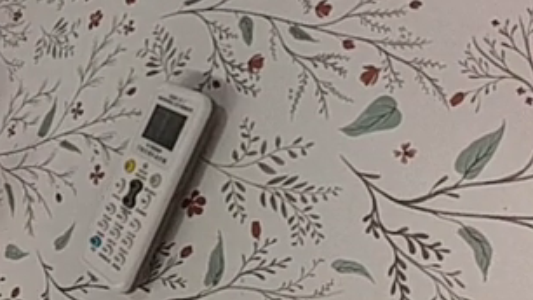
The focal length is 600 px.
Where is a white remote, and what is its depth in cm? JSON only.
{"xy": [159, 157], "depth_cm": 35.5}
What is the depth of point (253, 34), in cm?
37.6
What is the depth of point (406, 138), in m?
0.290
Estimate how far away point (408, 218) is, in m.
0.273
